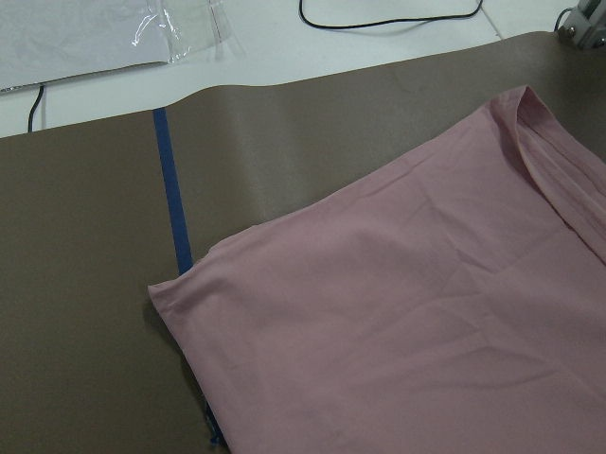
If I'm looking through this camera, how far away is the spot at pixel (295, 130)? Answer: about 0.350 m
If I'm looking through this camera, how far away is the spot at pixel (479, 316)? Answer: about 0.287 m
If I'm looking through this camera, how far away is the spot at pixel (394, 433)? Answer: about 0.256 m
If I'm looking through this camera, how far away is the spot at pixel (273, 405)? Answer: about 0.262 m
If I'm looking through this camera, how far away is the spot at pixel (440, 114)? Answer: about 0.361 m
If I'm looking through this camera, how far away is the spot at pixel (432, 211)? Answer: about 0.321 m
